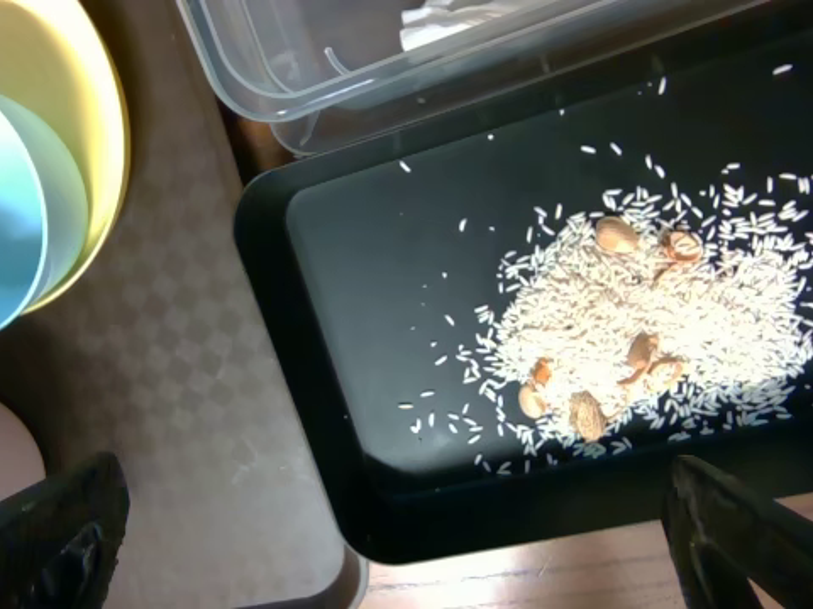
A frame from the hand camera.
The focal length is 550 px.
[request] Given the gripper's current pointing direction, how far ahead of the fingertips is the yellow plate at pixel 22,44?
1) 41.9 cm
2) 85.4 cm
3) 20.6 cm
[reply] 3
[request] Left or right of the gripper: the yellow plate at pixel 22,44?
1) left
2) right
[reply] 1
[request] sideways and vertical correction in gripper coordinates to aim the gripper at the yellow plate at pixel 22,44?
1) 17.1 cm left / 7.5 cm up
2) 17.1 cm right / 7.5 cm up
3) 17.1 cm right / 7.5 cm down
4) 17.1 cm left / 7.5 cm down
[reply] 1
